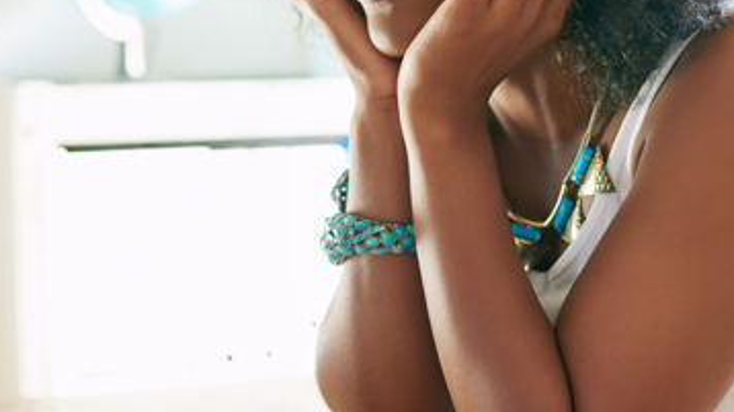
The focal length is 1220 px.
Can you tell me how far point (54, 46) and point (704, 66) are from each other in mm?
2434

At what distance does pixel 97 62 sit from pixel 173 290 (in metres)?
0.62

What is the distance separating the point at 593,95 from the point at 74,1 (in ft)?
6.31

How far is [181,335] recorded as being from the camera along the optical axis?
305 cm

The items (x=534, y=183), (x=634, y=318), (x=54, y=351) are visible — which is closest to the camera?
(x=634, y=318)

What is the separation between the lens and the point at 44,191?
284cm

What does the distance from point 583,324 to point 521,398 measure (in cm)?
7

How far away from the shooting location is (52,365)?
2893 mm

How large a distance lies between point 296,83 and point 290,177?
0.79 feet

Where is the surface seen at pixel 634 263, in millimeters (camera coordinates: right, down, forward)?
(177, 38, 808)

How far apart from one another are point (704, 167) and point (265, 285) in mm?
2329

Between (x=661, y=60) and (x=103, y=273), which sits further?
(x=103, y=273)

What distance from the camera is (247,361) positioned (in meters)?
3.09

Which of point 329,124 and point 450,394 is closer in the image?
point 450,394

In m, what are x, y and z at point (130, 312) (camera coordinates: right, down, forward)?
(-0.57, 0.25, 2.97)

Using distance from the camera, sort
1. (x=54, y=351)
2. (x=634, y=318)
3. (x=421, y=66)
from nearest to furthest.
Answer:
(x=634, y=318)
(x=421, y=66)
(x=54, y=351)

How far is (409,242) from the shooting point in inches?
39.1

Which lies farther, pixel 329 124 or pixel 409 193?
pixel 329 124

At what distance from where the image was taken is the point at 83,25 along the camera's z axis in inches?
122

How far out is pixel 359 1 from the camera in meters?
1.09

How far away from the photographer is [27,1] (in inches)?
120

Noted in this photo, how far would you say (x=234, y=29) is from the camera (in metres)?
3.19

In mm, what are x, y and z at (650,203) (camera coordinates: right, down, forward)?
(192, -1, 825)
